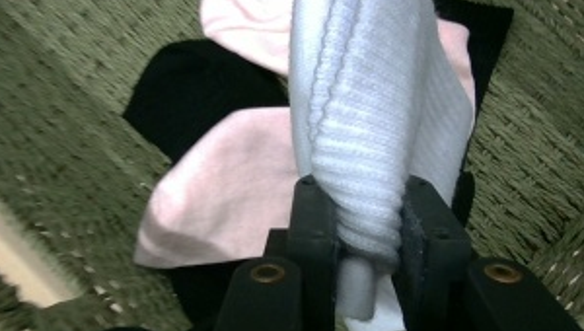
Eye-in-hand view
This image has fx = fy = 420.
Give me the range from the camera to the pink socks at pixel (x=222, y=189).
Approximately 8.4 in.
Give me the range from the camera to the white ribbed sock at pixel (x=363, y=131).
Approximately 3.8 in.
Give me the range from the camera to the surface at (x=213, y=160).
Approximately 8.2 in.
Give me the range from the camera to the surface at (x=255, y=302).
Approximately 2.5 in.
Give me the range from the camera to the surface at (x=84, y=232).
Approximately 8.6 in.
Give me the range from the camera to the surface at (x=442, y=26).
Approximately 8.5 in.
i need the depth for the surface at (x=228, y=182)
Approximately 8.4 in.
